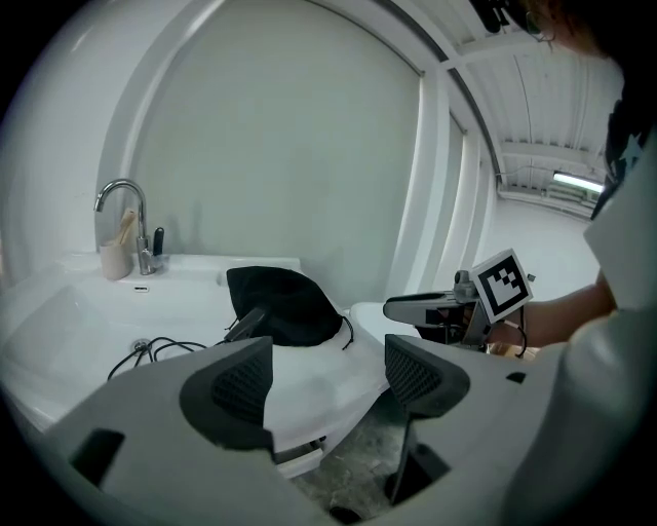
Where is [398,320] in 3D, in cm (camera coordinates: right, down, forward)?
(10.0, 8.3, 20.2)

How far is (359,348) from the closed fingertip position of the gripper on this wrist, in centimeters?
19.0

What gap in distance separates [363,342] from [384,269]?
915 mm

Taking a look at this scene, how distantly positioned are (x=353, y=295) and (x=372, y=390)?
2.746 ft

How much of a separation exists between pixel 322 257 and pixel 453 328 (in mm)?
693

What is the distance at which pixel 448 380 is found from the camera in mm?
40

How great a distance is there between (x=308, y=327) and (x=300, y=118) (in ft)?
2.712

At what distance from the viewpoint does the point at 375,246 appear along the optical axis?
0.992 m

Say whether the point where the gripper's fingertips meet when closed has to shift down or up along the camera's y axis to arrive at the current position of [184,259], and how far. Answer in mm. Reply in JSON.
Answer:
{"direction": "up", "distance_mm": 62}

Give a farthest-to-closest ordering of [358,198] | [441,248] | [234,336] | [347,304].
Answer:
[441,248] → [347,304] → [358,198] → [234,336]

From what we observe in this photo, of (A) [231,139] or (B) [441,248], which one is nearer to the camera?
(A) [231,139]

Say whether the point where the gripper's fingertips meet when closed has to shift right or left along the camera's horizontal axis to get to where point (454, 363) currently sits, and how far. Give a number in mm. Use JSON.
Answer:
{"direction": "right", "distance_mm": 41}

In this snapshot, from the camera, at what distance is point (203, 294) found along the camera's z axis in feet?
1.105

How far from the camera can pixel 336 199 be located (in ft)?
2.500

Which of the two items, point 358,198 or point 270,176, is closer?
point 270,176

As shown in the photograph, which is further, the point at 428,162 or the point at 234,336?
the point at 428,162

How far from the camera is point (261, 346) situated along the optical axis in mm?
68

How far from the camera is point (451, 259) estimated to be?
5.353ft

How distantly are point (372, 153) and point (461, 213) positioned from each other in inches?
61.49

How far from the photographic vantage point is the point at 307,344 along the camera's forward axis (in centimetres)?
26.1

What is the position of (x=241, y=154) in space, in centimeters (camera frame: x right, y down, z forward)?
(-34.5, -42.8, 49.7)

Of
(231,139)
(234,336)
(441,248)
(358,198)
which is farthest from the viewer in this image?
(441,248)

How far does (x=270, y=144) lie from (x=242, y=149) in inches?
4.59

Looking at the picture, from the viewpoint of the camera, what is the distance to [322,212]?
74.7 cm

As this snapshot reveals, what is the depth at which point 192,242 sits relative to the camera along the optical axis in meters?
0.499

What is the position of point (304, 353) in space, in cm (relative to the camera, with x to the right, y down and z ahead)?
(-4.2, 16.1, 24.6)

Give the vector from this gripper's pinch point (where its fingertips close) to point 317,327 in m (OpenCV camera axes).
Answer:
(-0.029, 0.072, 0.174)
